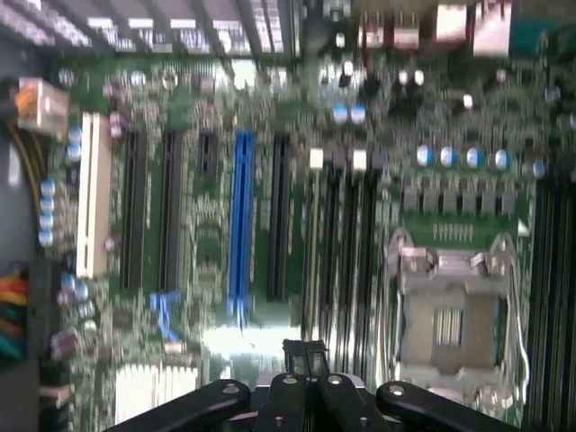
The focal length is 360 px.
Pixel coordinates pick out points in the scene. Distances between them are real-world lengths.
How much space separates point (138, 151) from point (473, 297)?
0.201 m

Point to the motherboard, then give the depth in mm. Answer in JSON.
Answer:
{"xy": [206, 225], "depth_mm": 199}

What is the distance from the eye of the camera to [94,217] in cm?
18.8

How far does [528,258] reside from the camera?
0.632ft

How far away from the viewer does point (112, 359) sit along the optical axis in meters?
0.202

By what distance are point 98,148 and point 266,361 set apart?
0.147 meters

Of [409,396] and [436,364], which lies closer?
[409,396]

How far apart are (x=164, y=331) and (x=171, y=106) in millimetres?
124

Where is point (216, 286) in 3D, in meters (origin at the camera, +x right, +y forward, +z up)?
(-0.040, 0.199, -0.037)

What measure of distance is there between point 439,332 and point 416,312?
17 mm

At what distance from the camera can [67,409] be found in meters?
0.203

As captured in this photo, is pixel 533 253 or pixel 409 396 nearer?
pixel 409 396

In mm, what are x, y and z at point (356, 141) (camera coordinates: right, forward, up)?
(38, 196, 43)

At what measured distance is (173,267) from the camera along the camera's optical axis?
199 mm

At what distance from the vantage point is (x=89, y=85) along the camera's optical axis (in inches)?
7.90

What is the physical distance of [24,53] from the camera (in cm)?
19.2

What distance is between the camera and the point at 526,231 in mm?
192

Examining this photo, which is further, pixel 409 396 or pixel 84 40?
pixel 84 40
